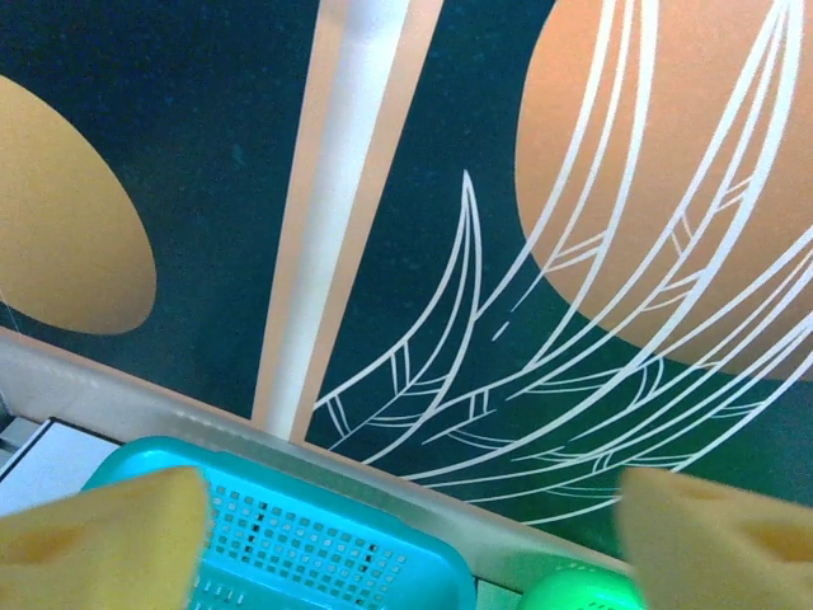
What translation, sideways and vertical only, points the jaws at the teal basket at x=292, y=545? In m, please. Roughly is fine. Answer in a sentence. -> Lining the jaws up with the teal basket at x=292, y=545 requires a translation of 0.08 metres left and 0.25 metres down.
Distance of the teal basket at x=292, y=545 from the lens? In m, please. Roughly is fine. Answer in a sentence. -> In camera coordinates, the teal basket at x=292, y=545 has a depth of 0.37 metres.
